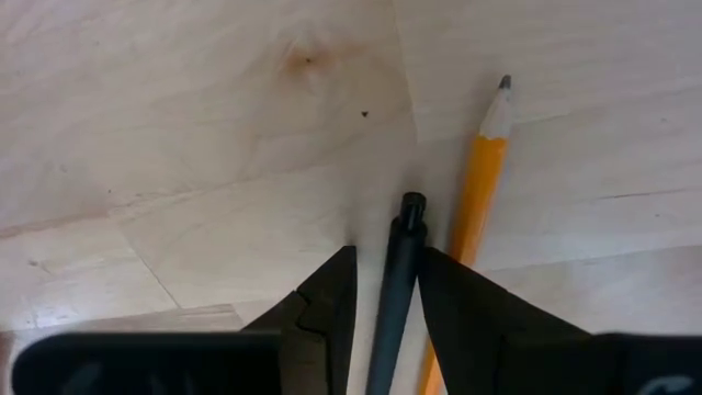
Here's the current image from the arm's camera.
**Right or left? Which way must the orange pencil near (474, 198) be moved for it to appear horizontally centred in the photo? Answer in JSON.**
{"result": "left"}

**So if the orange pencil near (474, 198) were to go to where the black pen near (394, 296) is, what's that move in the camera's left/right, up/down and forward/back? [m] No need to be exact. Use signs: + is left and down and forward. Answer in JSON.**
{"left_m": 0.02, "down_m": 0.03, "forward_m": 0.02}

